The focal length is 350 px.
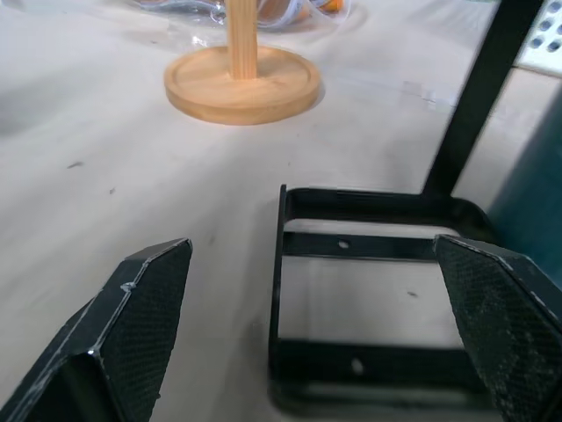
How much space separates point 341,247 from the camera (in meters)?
0.167

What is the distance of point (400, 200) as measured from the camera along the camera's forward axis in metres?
0.180

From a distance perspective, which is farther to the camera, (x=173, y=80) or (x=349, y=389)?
(x=173, y=80)

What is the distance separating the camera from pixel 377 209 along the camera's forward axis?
0.183 metres

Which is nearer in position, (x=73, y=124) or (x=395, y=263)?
(x=395, y=263)

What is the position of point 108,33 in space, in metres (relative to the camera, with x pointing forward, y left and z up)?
(0.379, 0.186, 0.195)

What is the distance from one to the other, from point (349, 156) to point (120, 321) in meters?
0.185

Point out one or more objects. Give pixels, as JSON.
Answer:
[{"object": "black wire stand", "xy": [369, 300]}]

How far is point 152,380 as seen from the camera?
2.78 inches

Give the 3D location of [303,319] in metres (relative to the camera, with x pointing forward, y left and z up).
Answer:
(0.138, -0.011, -0.043)

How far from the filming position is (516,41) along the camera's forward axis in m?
0.126

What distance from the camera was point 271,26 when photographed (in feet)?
1.167

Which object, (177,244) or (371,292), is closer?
(177,244)

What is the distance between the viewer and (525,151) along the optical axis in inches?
5.95

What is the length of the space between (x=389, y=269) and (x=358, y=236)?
0.022 m

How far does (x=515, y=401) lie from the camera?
0.067 m

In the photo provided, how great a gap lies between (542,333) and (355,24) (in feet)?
1.427

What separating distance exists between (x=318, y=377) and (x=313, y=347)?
11mm
